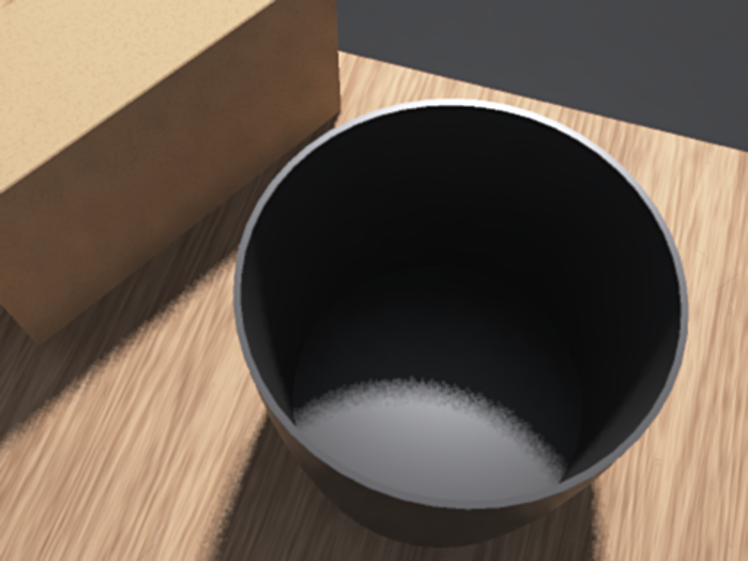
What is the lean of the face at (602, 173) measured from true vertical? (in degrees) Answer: 1
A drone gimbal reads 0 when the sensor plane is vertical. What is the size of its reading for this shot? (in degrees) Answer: 63
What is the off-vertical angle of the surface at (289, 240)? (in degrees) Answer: 3
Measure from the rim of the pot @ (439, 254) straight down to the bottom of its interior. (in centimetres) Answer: 13.4
